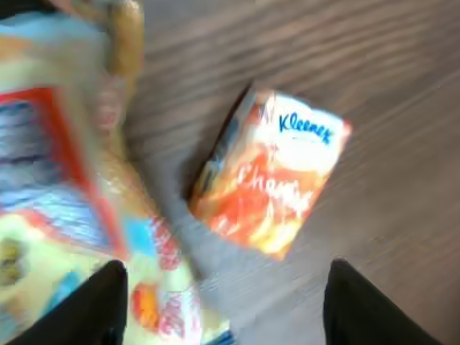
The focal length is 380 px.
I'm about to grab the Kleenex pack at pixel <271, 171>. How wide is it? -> 5.5 cm
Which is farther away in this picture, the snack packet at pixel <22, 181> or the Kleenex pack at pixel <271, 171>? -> The Kleenex pack
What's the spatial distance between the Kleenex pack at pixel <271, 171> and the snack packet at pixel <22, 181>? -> 10.1 cm
